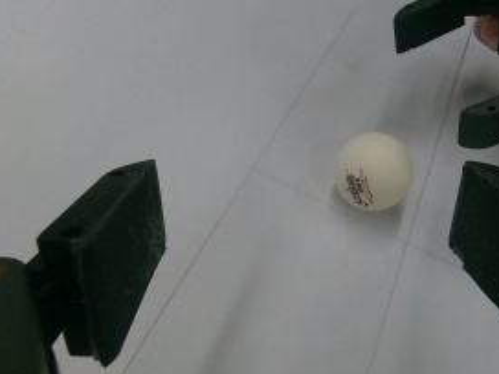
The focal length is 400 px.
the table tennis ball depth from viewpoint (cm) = 18.9
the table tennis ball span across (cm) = 3.7
